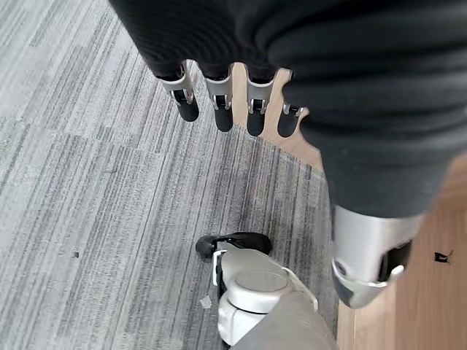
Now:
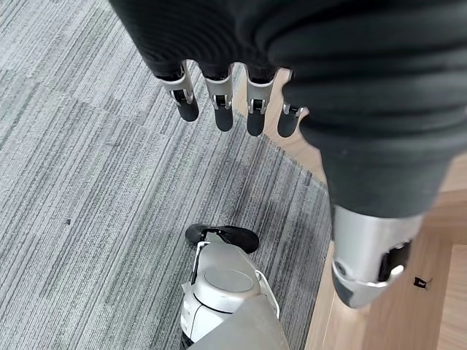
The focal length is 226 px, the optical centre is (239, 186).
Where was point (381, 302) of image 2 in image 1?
[405, 285]
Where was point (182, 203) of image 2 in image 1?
[188, 218]
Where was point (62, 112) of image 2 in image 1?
[56, 148]
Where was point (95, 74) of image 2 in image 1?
[83, 106]
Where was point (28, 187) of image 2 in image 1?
[32, 226]
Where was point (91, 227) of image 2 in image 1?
[100, 257]
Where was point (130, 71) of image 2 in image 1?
[116, 99]
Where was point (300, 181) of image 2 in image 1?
[301, 176]
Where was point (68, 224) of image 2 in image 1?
[76, 257]
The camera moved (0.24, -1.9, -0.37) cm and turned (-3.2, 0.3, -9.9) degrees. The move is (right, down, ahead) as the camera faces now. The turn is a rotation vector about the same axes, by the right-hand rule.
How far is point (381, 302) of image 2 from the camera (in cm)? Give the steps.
Match in image 1: (405, 285)
Lens distortion: small
With the camera's turn undone = (405, 285) rotated by (3.2, -0.3, 9.9) degrees = (381, 296)
Parallax in y = 296 − 302 = -6 px, too small to triangulate
Depth by eye ≈ 55.2 cm
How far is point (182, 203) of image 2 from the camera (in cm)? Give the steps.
Match in image 1: (188, 218)
Lens distortion: small
With the camera's turn undone = (188, 218) rotated by (3.2, -0.3, 9.9) degrees = (183, 196)
Parallax in y = 196 − 203 = -7 px, too small to triangulate
Depth by eye ≈ 54.9 cm
